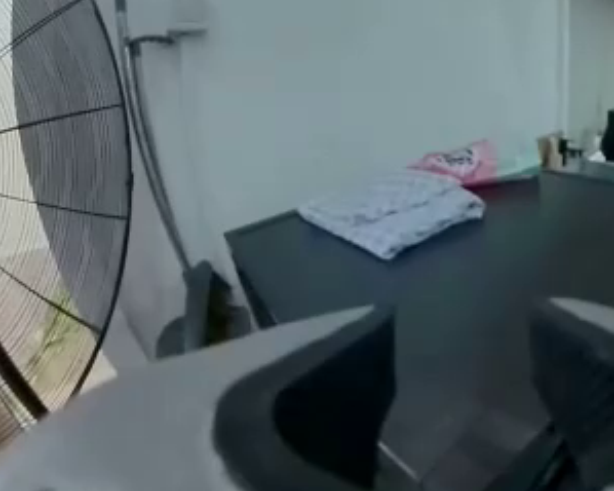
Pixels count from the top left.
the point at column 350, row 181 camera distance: 0.895 meters
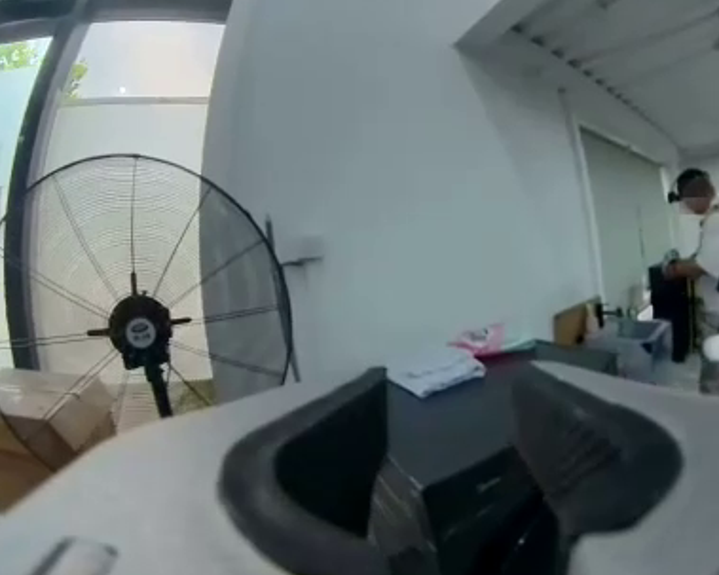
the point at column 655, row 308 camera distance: 2.074 meters
